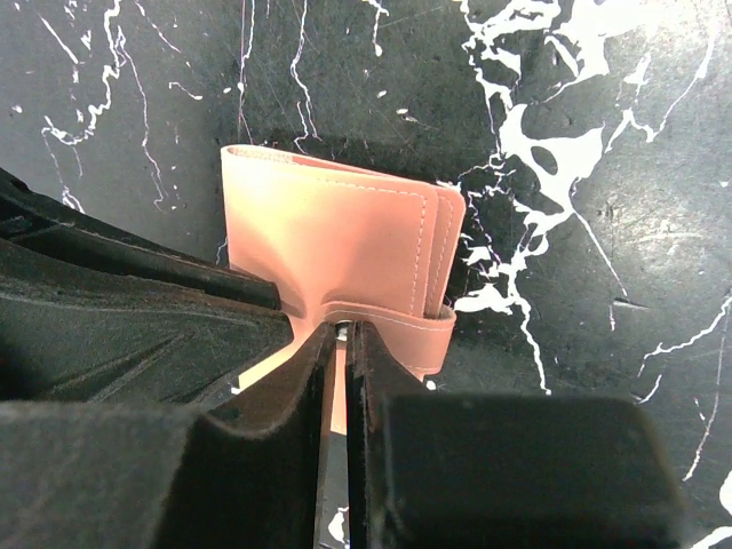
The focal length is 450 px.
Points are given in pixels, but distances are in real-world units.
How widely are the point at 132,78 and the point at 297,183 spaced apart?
77 mm

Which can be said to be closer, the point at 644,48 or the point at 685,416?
the point at 644,48

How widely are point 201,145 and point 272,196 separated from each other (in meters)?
0.042

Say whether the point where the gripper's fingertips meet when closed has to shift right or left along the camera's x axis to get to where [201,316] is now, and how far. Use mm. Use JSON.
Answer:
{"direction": "left", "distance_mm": 38}

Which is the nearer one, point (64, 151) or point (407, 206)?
point (407, 206)

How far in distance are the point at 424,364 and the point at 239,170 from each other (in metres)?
0.087

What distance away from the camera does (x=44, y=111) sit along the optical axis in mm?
176

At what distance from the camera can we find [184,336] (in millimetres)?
126

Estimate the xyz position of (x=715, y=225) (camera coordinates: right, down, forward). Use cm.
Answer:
(9.3, -1.4, 11.9)

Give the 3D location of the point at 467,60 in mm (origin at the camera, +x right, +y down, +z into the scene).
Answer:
(27, -59, 120)

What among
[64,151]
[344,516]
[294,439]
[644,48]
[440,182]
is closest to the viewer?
[294,439]

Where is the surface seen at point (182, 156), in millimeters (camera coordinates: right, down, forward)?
(-68, -45, 164)

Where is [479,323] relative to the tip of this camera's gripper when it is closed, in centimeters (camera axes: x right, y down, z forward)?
(4.7, -0.1, 0.7)

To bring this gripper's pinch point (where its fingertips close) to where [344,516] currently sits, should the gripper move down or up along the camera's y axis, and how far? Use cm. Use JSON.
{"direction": "down", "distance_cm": 11.0}

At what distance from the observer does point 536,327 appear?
0.494ft

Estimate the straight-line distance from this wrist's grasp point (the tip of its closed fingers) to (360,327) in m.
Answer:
0.015

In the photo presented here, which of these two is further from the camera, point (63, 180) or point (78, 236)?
point (63, 180)

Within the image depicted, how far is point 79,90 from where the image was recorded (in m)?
0.166

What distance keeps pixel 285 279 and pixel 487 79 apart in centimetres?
8.7

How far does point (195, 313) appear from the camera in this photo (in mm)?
124

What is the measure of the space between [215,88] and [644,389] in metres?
0.174

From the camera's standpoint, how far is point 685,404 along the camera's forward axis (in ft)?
0.478

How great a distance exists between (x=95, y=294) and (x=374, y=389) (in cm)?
7.0

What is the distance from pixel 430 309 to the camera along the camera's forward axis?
0.145 m

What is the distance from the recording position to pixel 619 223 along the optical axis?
0.415ft

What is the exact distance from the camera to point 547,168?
4.97 inches

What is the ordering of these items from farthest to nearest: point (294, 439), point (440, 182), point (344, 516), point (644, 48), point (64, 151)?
point (344, 516)
point (64, 151)
point (440, 182)
point (644, 48)
point (294, 439)
